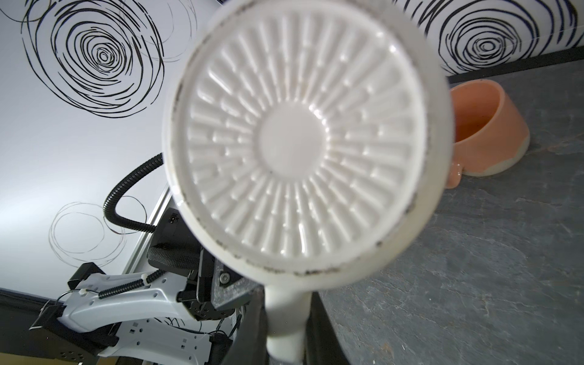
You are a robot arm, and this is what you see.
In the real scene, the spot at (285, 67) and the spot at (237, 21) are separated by 1.9 centimetres, point to point.
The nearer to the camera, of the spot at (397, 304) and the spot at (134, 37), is the spot at (397, 304).
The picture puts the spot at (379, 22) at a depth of 5.9 centimetres.
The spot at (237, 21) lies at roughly 6.3 centimetres from the camera.
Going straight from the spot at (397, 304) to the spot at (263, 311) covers 32.0 centimetres.
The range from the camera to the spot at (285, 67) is 6.8 centimetres.
